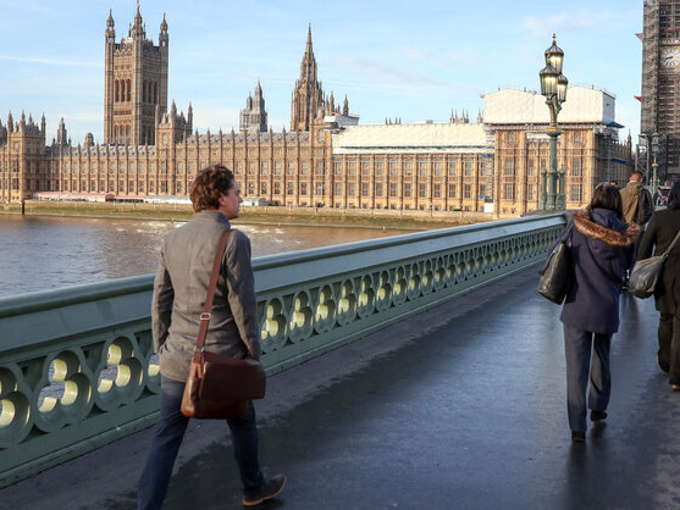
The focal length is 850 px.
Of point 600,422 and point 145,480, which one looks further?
point 600,422

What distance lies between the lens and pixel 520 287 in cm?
1350

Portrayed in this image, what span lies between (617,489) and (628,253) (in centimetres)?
180

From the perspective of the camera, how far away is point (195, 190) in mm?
3945

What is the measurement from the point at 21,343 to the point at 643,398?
4468 mm

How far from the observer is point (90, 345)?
16.8 feet

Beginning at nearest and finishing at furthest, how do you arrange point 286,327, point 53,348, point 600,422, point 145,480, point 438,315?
point 145,480 < point 53,348 < point 600,422 < point 286,327 < point 438,315

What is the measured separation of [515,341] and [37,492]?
18.0 ft

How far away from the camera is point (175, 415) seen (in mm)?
3903

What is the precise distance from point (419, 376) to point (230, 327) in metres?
3.50

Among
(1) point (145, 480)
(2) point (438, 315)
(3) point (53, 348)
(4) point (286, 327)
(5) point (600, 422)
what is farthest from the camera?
(2) point (438, 315)

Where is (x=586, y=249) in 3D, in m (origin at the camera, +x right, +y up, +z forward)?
(1.62, 0.04, 5.51)

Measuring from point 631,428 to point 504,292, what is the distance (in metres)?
7.32

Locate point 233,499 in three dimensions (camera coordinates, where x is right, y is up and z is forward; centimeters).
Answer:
(-54, -124, 436)

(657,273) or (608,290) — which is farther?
(657,273)

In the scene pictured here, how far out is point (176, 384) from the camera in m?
3.89

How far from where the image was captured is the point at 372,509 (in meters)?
4.20

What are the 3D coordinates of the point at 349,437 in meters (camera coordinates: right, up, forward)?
(0.06, -1.15, 5.39)

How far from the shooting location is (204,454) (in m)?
5.05

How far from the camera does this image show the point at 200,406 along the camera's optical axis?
3.71 m

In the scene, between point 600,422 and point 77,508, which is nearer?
point 77,508

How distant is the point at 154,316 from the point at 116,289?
1319 mm

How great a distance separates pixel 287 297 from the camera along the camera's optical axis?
731cm
